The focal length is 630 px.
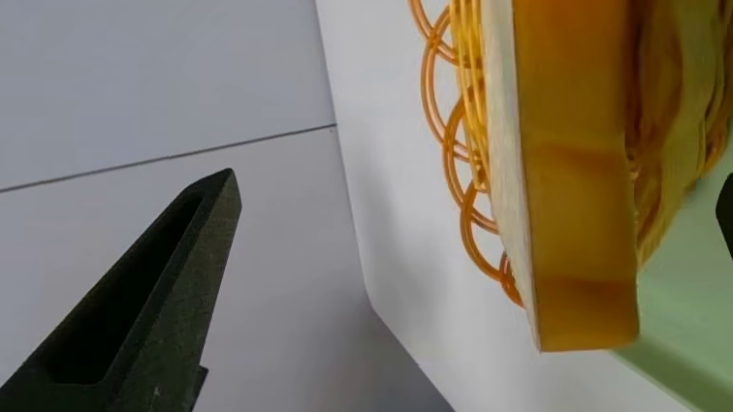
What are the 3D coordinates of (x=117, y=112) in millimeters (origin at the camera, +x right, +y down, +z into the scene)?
(-221, -83, 588)

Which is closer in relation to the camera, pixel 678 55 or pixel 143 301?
pixel 143 301

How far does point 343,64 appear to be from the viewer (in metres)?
0.560

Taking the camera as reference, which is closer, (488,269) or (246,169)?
(488,269)

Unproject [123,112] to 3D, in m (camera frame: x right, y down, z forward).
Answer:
(-0.216, -0.083, 0.589)

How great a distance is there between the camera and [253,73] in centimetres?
61.9

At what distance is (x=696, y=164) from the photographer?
16.7cm

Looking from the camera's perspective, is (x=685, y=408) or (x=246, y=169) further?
(x=246, y=169)

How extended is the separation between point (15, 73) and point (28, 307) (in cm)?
20.8

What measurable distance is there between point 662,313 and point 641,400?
0.157ft

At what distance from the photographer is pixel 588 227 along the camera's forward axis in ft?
0.378

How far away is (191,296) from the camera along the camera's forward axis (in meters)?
0.098

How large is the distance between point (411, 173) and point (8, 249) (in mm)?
375

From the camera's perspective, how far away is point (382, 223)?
1.831 feet

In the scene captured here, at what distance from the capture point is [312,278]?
67.7cm

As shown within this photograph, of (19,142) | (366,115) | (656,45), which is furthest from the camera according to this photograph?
(19,142)

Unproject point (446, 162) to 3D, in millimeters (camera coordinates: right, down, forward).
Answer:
(30, -16, 231)

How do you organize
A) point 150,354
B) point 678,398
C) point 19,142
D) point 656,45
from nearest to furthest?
point 150,354 → point 656,45 → point 678,398 → point 19,142

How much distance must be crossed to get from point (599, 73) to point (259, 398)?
0.635 meters

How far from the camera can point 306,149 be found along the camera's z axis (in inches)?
25.53

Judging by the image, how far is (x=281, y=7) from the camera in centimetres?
61.5

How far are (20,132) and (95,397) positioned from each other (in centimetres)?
56.4

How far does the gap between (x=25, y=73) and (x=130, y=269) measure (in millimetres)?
543
